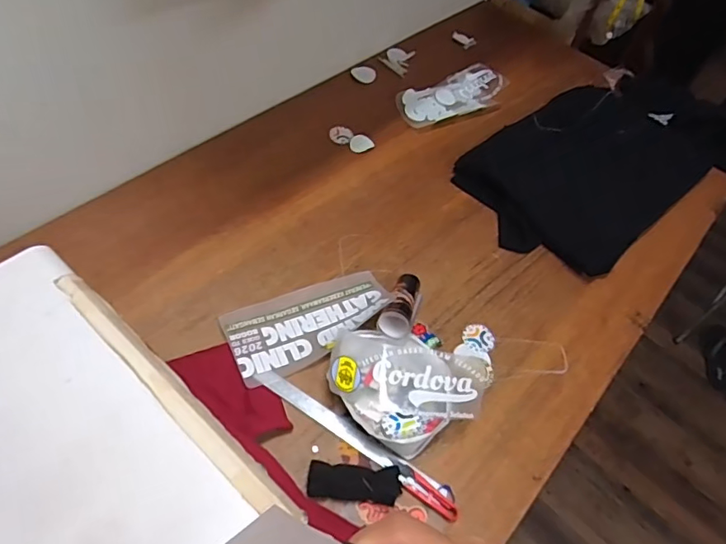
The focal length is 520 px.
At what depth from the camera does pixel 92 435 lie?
0.565 meters

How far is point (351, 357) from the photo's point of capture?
0.806 meters

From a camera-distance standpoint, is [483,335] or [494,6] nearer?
[483,335]

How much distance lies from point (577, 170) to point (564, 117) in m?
0.148

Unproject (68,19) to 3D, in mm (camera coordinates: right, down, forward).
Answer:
(-494, -425, 871)

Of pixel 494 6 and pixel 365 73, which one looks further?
pixel 494 6

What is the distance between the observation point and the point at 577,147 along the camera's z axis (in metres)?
1.191

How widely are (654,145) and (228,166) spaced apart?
0.993 meters

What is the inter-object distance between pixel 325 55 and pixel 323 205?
0.444 m

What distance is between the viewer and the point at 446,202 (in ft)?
3.578

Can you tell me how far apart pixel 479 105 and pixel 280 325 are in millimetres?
796

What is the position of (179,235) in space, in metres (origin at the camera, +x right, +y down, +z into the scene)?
(-0.340, -0.068, 0.960)

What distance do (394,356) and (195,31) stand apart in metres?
0.727

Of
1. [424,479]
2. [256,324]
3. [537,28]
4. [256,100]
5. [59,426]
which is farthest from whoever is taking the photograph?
[537,28]

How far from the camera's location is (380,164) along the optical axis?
1.118m

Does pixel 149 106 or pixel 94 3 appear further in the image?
pixel 149 106

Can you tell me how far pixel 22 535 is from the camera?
1.658 ft

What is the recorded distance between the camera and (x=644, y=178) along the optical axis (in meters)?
1.185

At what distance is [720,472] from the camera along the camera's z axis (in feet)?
5.395

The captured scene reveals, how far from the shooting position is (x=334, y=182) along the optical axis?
1.081 m

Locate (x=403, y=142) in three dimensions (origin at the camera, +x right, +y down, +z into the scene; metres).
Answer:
(0.093, -0.295, 1.176)

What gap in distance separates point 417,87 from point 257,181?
1.662 ft

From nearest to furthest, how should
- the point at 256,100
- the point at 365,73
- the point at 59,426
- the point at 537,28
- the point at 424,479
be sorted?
the point at 59,426
the point at 424,479
the point at 256,100
the point at 365,73
the point at 537,28
